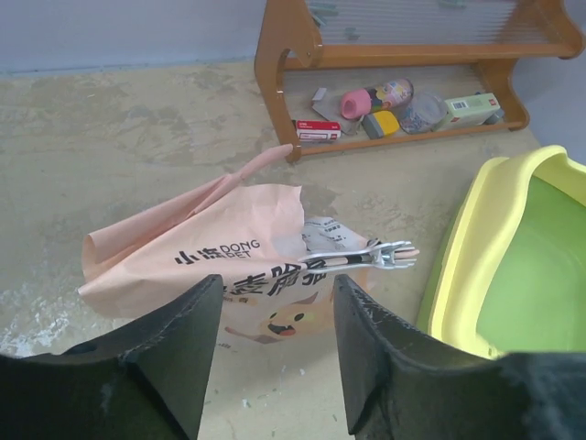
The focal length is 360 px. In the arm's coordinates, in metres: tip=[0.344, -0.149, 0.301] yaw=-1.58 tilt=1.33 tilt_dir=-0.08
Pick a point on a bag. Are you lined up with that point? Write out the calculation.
Bag: pixel (247, 234)
Going straight down, the gripper lands at: (223, 363)
Offset right in the picture ≈ -0.005 m, after correcting for the viewing angle (in raw pixels, the point is right of the landing spot)
Offset up in the picture ≈ 0.063 m
Picture right, in the arm's axes = (cos(yaw), sin(yaw)) = (cos(-1.58), sin(-1.58)) = (-0.009, -1.000)
Picture up, in the arm's axes = (-sin(yaw), cos(yaw)) = (1.000, -0.009)
Move = offset right * picture right + offset up * picture up = -0.005 * (-0.009, -1.000) + 0.063 * (1.000, -0.009) = (0.063, 0.004) m
Goal = tip + move = (0.344, -0.149) + (0.063, 0.004) = (0.407, -0.145) m
Distance to move = sqrt(0.063^2 + 0.004^2) = 0.063 m
Lined up (within 0.02 m)? 0.063 >= 0.02, so no
